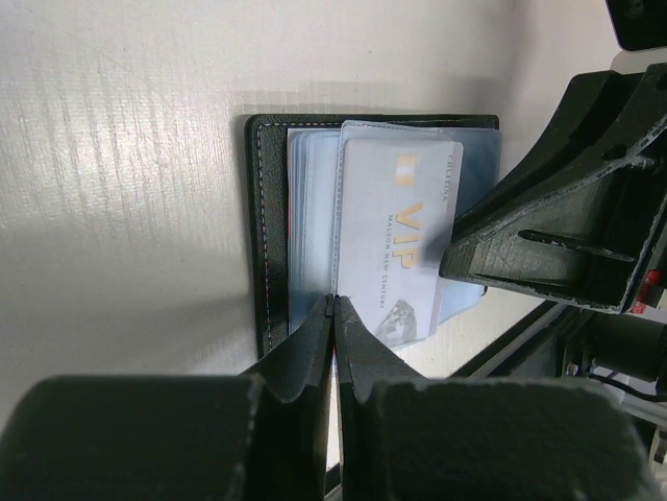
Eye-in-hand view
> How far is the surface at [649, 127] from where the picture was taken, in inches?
5.9
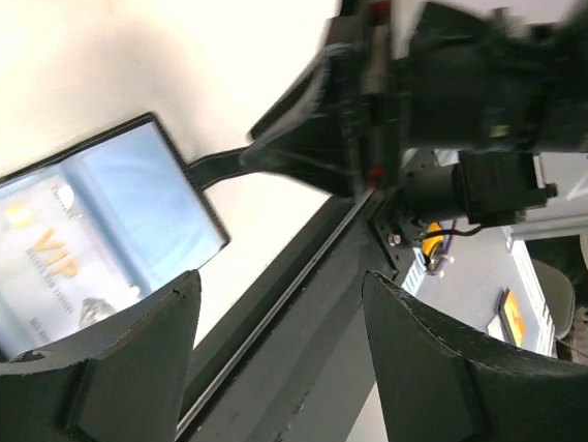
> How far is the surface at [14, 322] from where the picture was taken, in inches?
7.3
